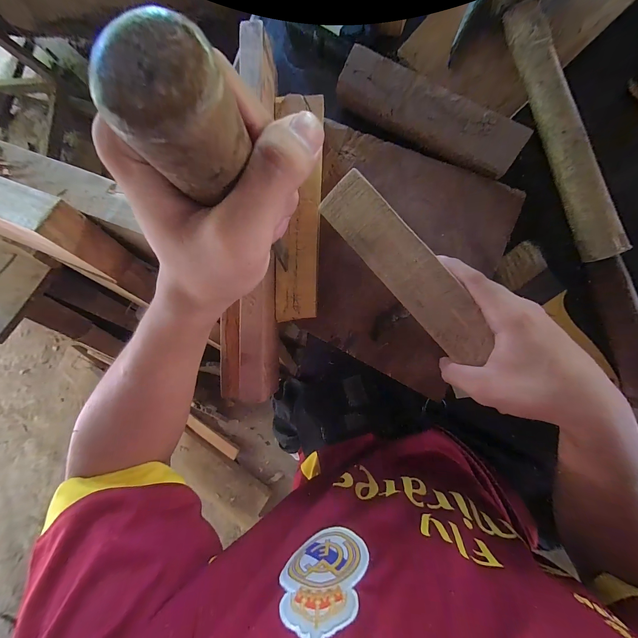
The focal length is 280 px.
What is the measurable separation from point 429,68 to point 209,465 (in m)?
1.188

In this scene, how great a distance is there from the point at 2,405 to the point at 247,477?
1.141m

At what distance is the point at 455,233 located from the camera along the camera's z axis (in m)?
0.293

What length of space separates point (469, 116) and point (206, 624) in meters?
0.431

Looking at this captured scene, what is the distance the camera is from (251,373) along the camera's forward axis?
258 millimetres

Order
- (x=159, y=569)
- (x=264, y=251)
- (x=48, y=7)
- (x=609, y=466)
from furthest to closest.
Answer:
(x=48, y=7) > (x=609, y=466) > (x=159, y=569) > (x=264, y=251)

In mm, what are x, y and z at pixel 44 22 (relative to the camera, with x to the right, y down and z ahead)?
(-780, -842, 806)

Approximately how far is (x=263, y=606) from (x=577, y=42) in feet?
1.787

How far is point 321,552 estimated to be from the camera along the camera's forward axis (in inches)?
7.66

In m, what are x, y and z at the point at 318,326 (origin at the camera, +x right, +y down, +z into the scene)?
(-0.001, 0.009, 0.312)

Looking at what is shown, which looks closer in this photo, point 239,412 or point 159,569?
point 159,569

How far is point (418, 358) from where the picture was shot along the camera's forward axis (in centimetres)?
29.2

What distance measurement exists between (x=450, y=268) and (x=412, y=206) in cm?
9.7

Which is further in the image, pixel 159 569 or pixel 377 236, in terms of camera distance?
pixel 377 236

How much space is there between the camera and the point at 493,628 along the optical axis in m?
0.152

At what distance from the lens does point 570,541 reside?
271 mm

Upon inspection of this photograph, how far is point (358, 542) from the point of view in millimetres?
198

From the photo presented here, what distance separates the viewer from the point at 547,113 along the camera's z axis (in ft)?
0.860

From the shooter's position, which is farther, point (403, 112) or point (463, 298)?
point (403, 112)

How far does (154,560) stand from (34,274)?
39.2cm

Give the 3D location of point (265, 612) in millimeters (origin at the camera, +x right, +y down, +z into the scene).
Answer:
(-30, 166, 161)

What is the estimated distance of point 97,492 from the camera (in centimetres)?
20.6

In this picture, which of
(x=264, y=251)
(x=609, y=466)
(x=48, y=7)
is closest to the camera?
(x=264, y=251)
